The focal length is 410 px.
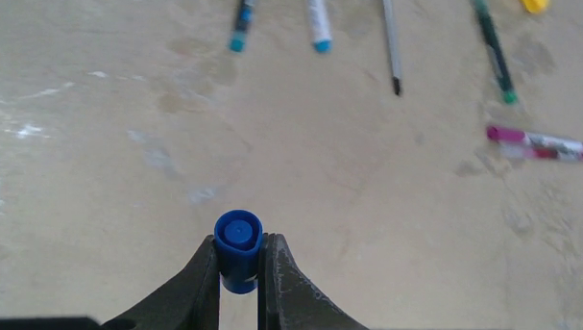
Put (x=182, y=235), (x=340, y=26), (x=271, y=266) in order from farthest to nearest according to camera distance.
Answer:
(x=340, y=26), (x=182, y=235), (x=271, y=266)

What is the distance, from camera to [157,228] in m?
0.260

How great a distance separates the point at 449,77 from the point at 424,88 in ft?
0.101

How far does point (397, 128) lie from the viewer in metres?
0.344

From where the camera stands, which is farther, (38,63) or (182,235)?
(182,235)

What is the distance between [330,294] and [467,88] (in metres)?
0.220

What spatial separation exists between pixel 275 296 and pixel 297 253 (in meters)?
0.216

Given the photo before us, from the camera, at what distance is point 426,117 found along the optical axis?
358 millimetres

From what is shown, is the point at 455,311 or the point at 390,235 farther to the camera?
the point at 455,311

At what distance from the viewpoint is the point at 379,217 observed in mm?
340

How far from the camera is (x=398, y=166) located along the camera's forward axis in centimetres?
34.6

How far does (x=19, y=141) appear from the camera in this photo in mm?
224

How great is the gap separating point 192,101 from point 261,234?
0.160 m

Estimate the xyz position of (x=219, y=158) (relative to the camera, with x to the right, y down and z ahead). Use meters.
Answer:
(-0.049, -0.004, 0.277)

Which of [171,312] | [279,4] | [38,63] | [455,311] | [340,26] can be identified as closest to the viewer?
[171,312]

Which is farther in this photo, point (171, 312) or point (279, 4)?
point (279, 4)

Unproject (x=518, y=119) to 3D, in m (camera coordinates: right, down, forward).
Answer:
(0.220, -0.044, 0.411)

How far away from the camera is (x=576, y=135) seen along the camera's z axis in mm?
455

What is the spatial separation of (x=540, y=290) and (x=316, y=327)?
1.480ft

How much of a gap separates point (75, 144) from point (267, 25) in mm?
149

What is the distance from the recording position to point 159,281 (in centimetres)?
26.2

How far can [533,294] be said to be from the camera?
432 millimetres

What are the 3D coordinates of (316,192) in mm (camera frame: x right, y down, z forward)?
(18, 21, 312)
